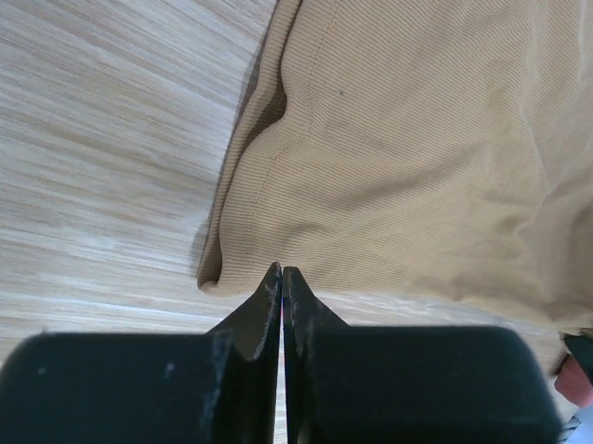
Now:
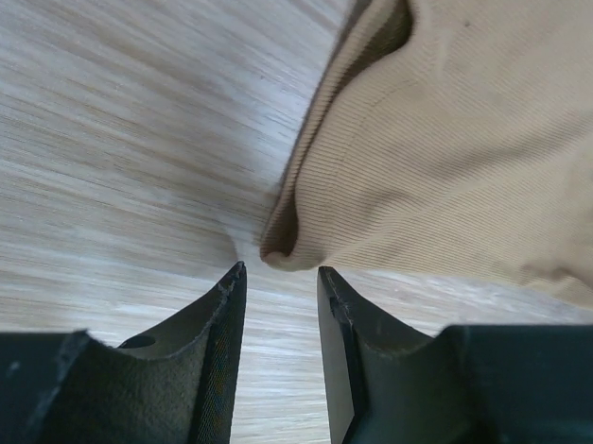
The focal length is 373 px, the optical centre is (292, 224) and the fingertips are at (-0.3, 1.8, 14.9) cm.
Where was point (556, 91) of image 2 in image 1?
[432, 133]
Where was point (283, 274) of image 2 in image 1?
[220, 300]
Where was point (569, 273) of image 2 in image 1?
[499, 287]
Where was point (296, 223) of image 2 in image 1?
[221, 256]
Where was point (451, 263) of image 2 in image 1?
[375, 280]
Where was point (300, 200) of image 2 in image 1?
[223, 237]
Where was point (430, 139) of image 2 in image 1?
[331, 179]
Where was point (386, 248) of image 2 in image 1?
[310, 271]
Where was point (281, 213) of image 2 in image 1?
[210, 249]
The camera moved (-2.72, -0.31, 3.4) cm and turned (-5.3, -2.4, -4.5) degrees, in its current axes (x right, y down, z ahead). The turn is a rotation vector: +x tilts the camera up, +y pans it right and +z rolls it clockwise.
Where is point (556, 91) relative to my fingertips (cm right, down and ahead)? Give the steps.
Same point in image 1: (432, 133)
Lens distortion: small
With the camera's turn undone = (432, 133) rotated by (5.3, 2.4, 4.5) degrees = (463, 106)
Parallax in x = 463 - 556 = -93 px
Pixels from centre = 463 - 292 = 171 px
Depth = (focal length * move right - pixels from centre * move ahead) / parallax = (373 * (-2.72) - 171 * 3.4) / (-93) = (-1014.56 - 581.4) / (-93) = -1595.96 / (-93) = 17.2 cm
Right of the camera ~ 12.4 cm
Down from the camera ~ -6.2 cm
Offset = (right, down, depth) - fingertips = (12.4, -6.2, 17.2) - (-0.3, 1.8, 14.9) = (12.7, -8.0, 2.3) cm
Is that point where the fingertips would close? no
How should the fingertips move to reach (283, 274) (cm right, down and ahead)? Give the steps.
Same point in image 1: (220, 300)
Lens distortion: small
With the camera's turn undone = (220, 300) rotated by (5.3, 2.4, 4.5) degrees = (233, 259)
Parallax in x = 233 - 283 = -50 px
Pixels from centre = 233 - 292 = -59 px
Depth = (focal length * move right - pixels from centre * move ahead) / parallax = (373 * (-2.72) - (-59) * 3.4) / (-50) = (-1014.56 - (-200.6)) / (-50) = -813.96 / (-50) = 16.3 cm
Right of the camera = (x - centre x) * depth / focal length = (283 - 292) * 16.3 / 373 = -0.4 cm
Down from the camera = (y - centre y) * depth / focal length = (274 - 224) * 16.3 / 373 = 2.2 cm
Offset = (right, down, depth) - fingertips = (-0.4, 2.2, 16.3) - (-0.3, 1.8, 14.9) = (-0.1, 0.4, 1.4) cm
Is that point where the fingertips would close? maybe
